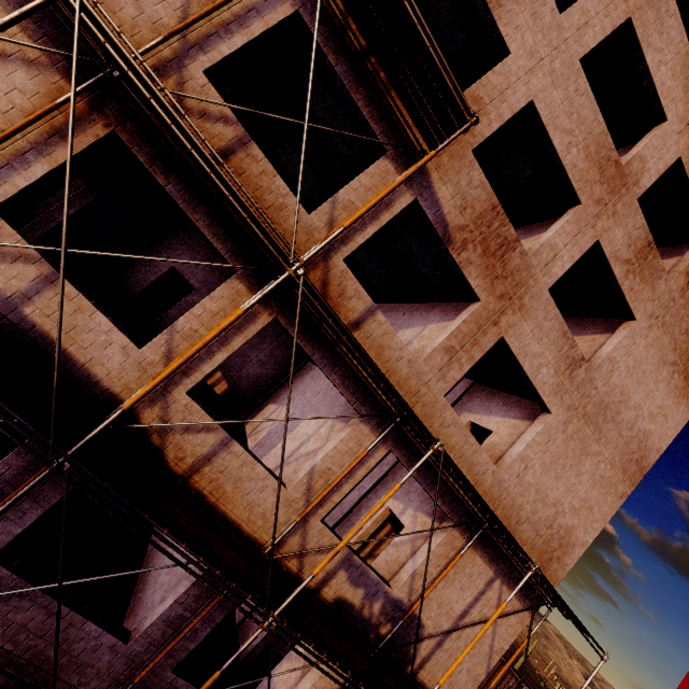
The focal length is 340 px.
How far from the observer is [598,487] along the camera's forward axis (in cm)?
1043

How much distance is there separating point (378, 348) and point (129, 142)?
5.83 m

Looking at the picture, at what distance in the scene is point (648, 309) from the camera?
407 inches

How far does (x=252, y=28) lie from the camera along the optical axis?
6.14 meters

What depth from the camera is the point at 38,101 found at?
5301 millimetres

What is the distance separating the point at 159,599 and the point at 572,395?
11623 mm

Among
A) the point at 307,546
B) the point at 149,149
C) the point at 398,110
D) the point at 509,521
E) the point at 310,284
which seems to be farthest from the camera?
the point at 509,521

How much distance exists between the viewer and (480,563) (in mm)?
9227

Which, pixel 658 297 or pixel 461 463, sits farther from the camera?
pixel 658 297

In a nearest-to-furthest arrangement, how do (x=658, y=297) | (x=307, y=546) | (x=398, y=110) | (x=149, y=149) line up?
(x=149, y=149)
(x=398, y=110)
(x=307, y=546)
(x=658, y=297)

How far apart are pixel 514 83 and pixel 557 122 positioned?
1520 mm

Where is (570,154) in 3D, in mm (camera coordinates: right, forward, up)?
(5729, 8750, 4826)

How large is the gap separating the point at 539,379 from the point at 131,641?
1075 cm

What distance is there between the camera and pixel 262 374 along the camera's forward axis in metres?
14.8

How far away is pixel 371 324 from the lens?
7.48 meters

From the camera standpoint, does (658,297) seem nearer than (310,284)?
No

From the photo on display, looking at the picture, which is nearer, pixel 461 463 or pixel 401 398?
pixel 401 398

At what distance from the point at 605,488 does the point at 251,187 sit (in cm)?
1285

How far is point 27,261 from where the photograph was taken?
5461mm

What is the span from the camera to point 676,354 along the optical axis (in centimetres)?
1098

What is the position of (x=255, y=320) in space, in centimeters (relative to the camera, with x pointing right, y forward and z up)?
(-172, 668, 47)

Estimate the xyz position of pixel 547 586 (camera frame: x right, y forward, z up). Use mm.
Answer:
(4906, 8328, -5843)

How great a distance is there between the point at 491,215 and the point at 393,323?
5006 mm
